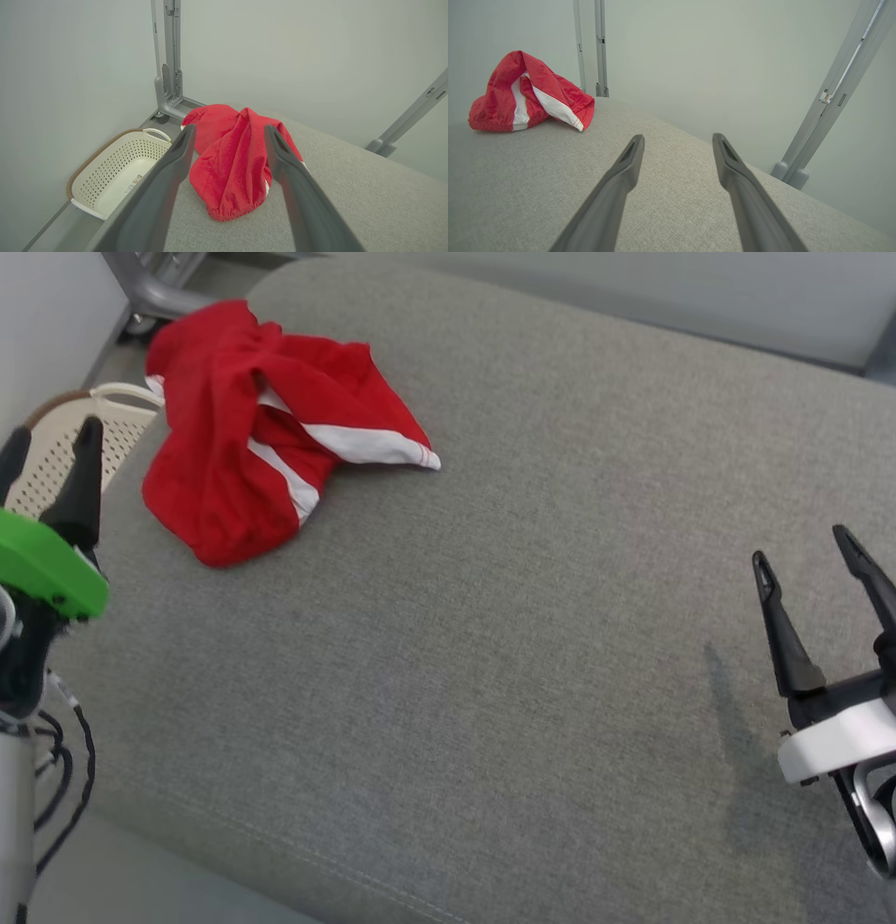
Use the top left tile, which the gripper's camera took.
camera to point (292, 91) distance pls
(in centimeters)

63.5

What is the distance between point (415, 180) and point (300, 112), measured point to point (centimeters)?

37.5

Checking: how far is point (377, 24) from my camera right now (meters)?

0.454

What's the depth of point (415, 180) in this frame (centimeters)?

35.3

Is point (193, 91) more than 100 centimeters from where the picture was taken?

no

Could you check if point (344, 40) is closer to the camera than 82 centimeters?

yes

